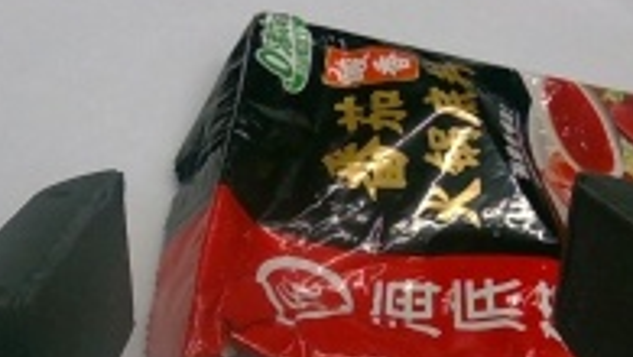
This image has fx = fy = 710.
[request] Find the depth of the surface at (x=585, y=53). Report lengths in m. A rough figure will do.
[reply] It's about 0.33 m away.
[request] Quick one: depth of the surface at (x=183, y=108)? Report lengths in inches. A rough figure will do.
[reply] That's 10 in.
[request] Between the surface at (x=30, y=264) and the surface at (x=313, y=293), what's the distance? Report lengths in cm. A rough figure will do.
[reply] Best guess: 10 cm.
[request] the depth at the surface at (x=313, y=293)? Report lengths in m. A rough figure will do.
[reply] Depth: 0.17 m.
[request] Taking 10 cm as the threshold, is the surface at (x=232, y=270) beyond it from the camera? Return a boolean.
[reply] True
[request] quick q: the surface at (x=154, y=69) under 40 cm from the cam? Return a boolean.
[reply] True
